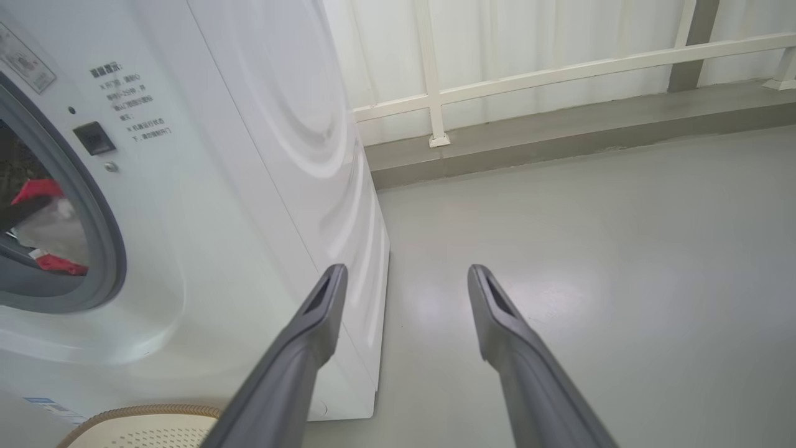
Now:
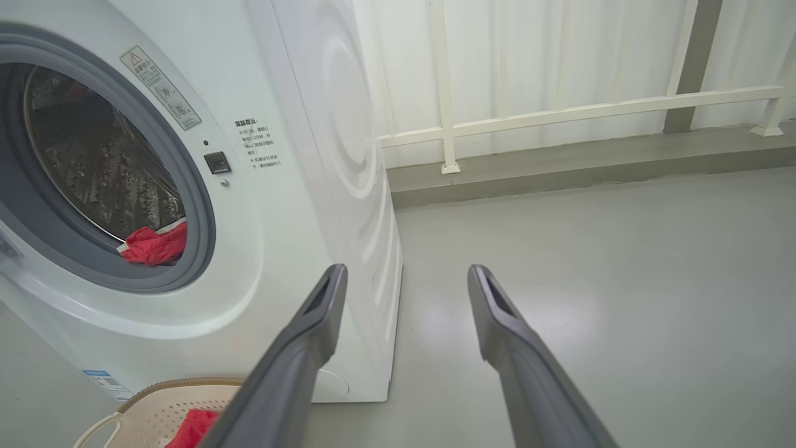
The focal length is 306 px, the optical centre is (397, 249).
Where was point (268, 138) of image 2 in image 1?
[144, 92]
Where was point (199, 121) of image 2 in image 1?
[53, 77]
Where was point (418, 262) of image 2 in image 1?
[406, 248]
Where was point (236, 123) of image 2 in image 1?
[93, 73]
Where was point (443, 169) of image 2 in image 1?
[431, 142]
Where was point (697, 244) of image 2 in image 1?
[717, 212]
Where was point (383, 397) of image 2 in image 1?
[368, 412]
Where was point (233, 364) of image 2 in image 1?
[183, 390]
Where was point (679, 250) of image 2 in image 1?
[697, 220]
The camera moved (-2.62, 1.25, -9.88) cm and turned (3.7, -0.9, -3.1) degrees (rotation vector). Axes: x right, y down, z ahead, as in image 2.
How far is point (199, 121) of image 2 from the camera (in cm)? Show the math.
In image 1: (53, 77)
Lens distortion: too large to triangulate
Depth by eye ~ 30.7 cm
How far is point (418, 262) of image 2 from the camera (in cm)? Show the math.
In image 1: (406, 248)
Lens distortion: small
Without the rotation = (406, 248) rotated by (-3.7, 0.9, 3.1) degrees = (410, 268)
Parallax in x = 410 - 418 = -8 px, too small to triangulate
Depth by eye ~ 92.9 cm
